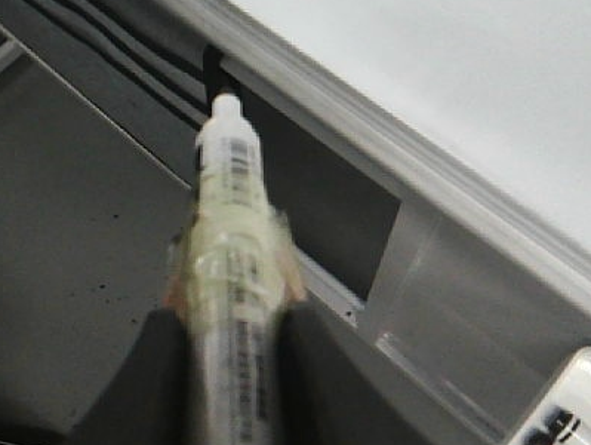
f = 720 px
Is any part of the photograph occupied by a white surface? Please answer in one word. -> Yes
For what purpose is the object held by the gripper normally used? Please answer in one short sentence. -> It appears to be a marker, which is normally used for writing or drawing.
Give the depth of the spot at (x=496, y=377) relative to the camera. In centimeters, please. -> 52.3cm
When you look at this photo, can you tell me which of the two, the spot at (x=587, y=97) or the marker @ (x=236, y=208), is positioned farther away from the camera that took it? -> The spot at (x=587, y=97)
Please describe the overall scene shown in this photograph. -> A white, marker-like object with printed text and a barcode is held between the blurred dark jaws of a gripper. Behind it are grey surfaces, a dark recess, and a pale ledge running diagonally beside a large white surface. Dark cables are visible at the upper left, and part of a white-edged object with black markings appears at the lower right.
Between the spot at (x=517, y=315) and the spot at (x=134, y=260), what's closest to the camera? -> The spot at (x=517, y=315)
Which one's nearer, the spot at (x=45, y=123) or the spot at (x=582, y=152)? -> The spot at (x=582, y=152)
